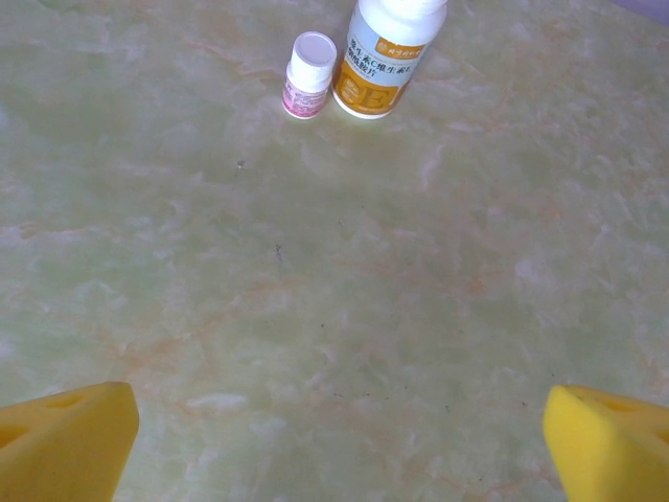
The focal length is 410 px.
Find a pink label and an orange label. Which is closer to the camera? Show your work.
Pink label: at (303, 104), depth ≈ 26.7 cm
Orange label: at (393, 51), depth ≈ 23.1 cm
Depths: 23.1 < 26.7
Closer to the camera: orange label
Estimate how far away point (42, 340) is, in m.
0.208
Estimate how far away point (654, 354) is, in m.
0.293
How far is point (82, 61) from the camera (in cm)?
25.7
